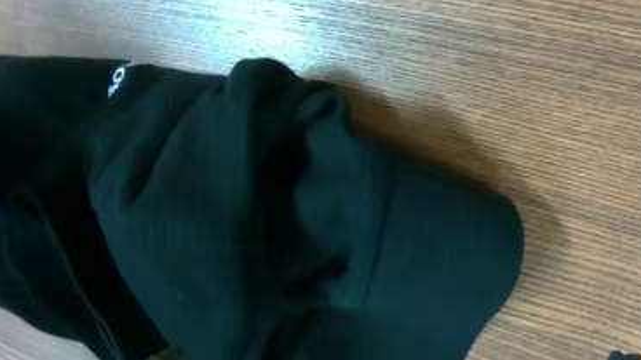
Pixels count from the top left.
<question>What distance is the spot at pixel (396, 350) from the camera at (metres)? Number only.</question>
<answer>0.244</answer>
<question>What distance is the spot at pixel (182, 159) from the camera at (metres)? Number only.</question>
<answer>0.223</answer>
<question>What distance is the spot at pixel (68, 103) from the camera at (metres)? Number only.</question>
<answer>0.312</answer>
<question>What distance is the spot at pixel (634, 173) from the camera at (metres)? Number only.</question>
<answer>0.201</answer>
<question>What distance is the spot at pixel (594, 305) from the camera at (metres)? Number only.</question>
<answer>0.215</answer>
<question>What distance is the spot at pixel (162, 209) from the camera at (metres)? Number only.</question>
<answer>0.222</answer>
